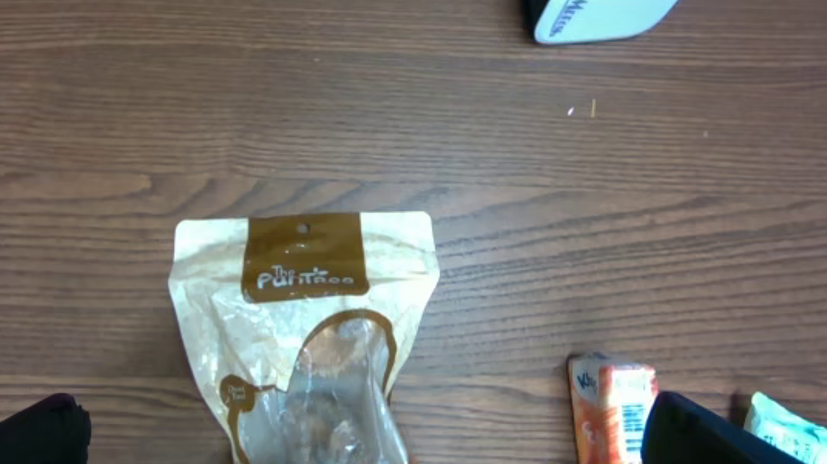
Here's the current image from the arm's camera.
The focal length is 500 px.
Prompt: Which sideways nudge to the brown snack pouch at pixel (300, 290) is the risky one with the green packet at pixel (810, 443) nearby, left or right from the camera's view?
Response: right

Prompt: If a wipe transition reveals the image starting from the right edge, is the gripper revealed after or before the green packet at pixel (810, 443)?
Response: after

